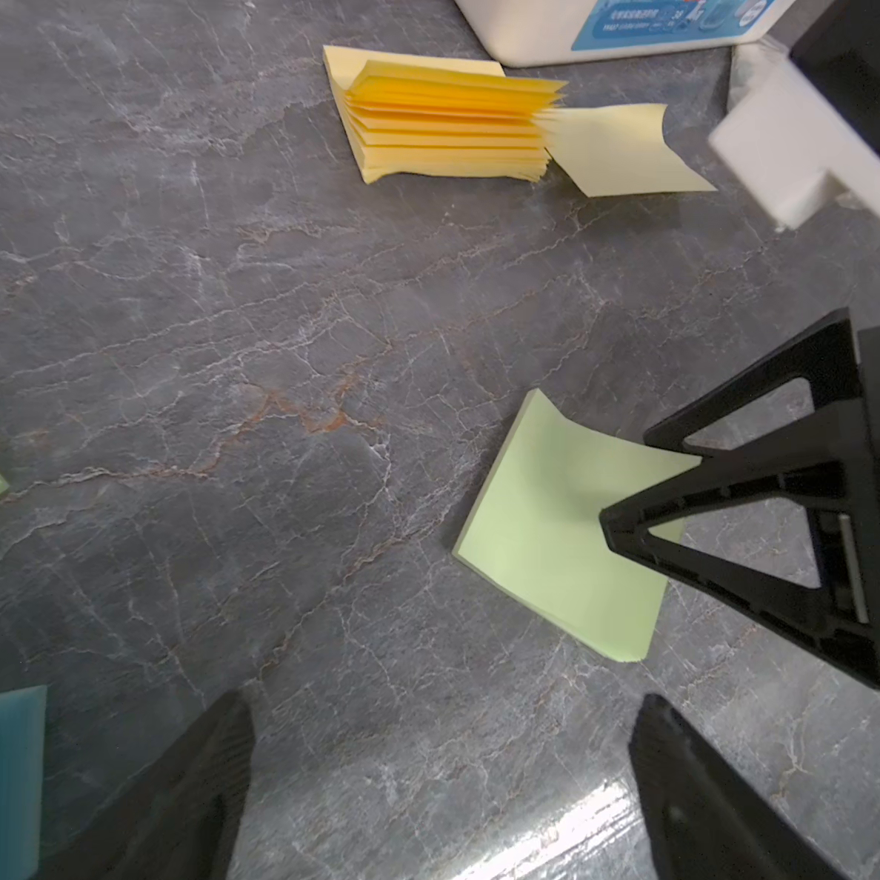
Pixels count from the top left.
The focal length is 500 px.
Where, left or right, would the thin yellow paper at (609, 146) be in a top-bottom flipped copy of the picture?
[a] left
[b] right
[b]
If this photo were flipped top-to-bottom, on which side of centre would the thin yellow paper at (609, 146) be: right or left?
[a] right
[b] left
[a]
